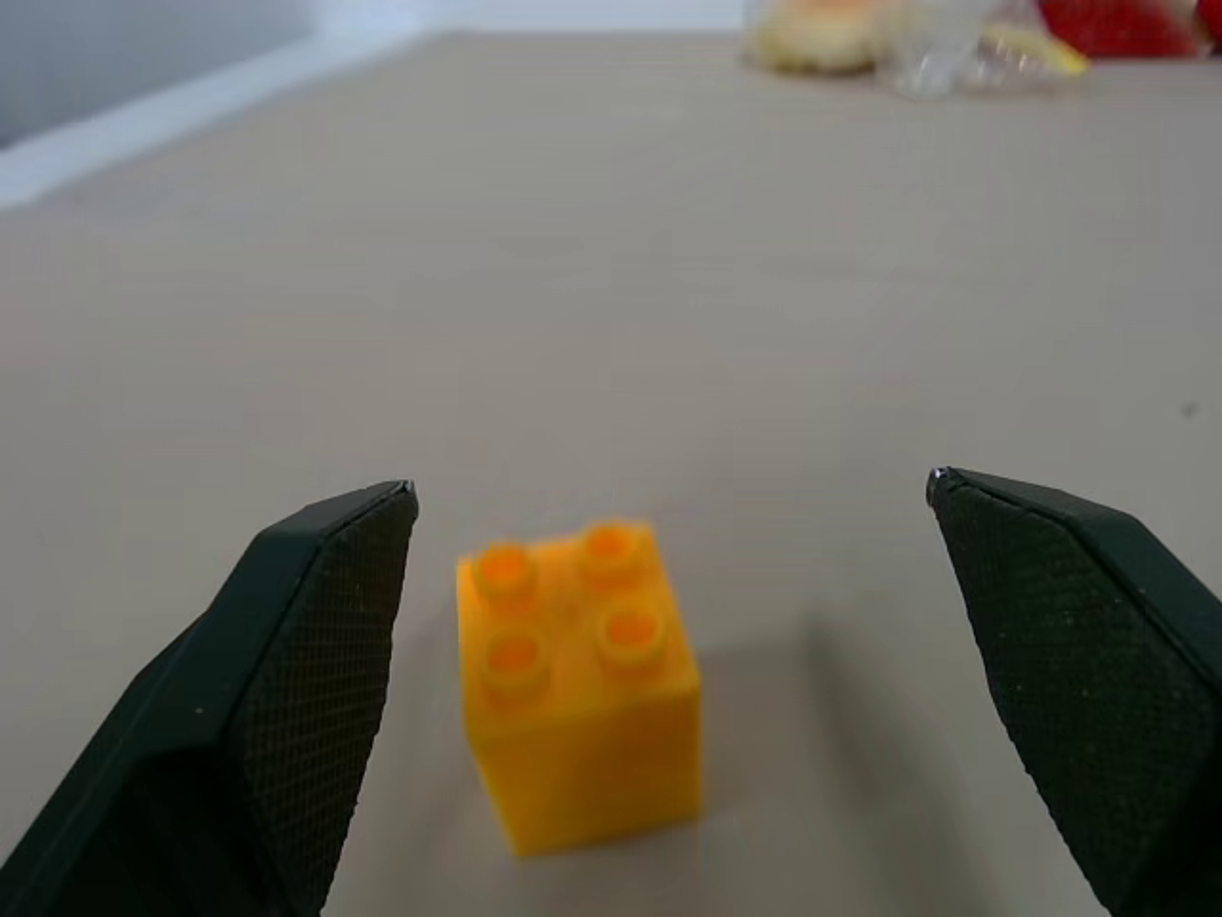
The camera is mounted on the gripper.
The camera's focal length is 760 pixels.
How big is the yellow-orange cube along its longest side? Tell me briefly. In real life, the yellow-orange cube is about 48 mm long.
is the yellow-orange cube over 20 mm wide
Return a boolean. true
From this vantage point, how far off is the yellow-orange cube? Tell me briefly. The camera sees the yellow-orange cube at a depth of 104 mm.
